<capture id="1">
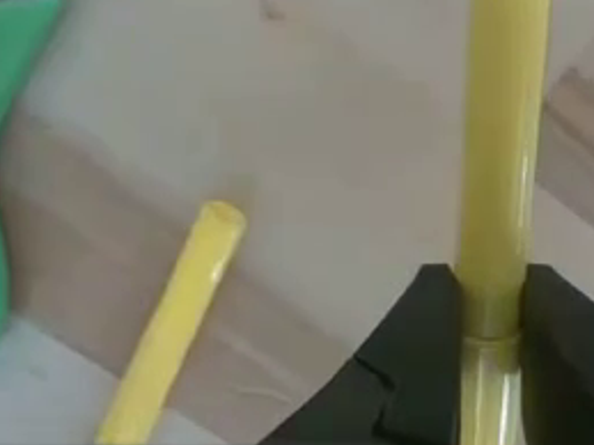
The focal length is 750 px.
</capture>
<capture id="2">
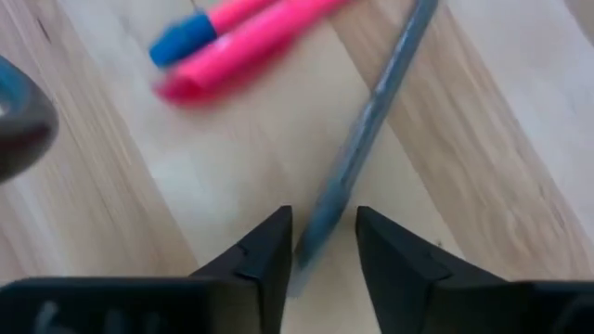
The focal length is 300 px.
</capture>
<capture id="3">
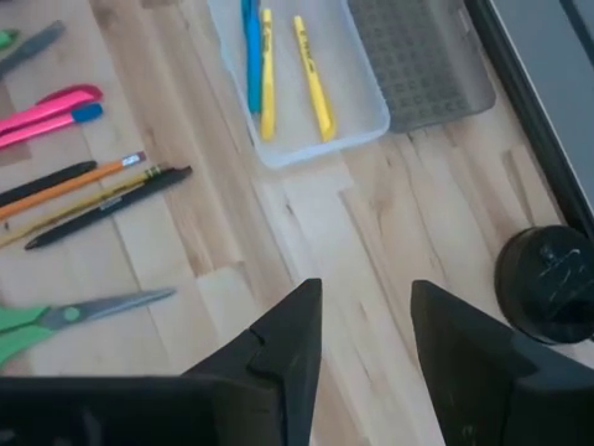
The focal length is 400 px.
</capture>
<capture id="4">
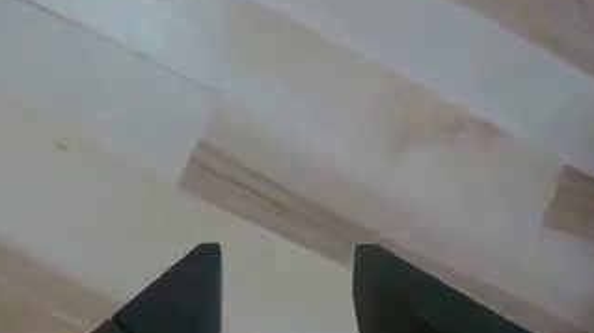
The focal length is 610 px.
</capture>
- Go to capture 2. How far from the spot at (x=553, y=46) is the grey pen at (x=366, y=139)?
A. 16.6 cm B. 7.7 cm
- B.
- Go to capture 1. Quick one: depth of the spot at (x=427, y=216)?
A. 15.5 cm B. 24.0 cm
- A.
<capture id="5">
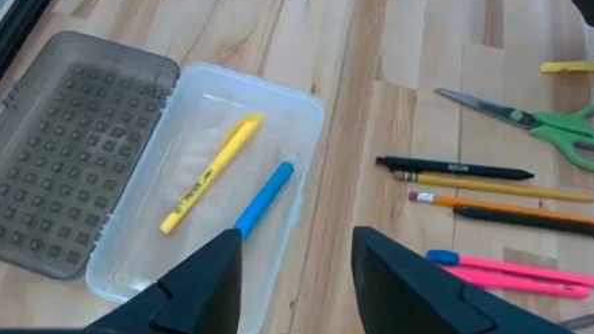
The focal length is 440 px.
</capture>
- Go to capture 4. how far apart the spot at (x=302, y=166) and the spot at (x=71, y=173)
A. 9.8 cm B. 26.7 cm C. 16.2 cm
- A.
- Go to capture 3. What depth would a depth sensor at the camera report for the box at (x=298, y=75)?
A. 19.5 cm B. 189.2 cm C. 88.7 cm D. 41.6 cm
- D.
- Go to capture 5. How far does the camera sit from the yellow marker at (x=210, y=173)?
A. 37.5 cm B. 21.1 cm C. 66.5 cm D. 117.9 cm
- A.
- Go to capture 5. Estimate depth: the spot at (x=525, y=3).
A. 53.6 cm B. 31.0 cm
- A.
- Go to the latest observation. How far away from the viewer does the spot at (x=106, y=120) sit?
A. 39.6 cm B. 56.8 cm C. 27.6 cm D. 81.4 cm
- A.
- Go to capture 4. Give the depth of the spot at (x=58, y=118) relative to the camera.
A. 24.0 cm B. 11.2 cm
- A.
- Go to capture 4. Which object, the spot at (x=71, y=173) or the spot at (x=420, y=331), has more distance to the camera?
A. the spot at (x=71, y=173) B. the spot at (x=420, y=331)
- A.
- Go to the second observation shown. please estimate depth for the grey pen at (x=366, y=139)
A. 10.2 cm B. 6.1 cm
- A.
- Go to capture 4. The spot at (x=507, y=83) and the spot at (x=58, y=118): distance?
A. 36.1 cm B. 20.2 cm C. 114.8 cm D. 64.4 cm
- B.
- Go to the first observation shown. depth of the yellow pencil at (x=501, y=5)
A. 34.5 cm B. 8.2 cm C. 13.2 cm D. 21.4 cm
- B.
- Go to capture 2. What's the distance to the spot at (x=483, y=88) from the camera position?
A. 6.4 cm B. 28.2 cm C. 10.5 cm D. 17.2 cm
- C.
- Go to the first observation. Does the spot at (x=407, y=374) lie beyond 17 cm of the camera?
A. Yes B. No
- B.
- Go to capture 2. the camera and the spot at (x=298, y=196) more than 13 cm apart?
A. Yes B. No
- B.
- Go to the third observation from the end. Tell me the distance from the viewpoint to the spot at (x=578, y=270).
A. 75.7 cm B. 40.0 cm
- B.
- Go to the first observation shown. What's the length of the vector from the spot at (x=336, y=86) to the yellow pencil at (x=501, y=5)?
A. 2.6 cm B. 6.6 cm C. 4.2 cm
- B.
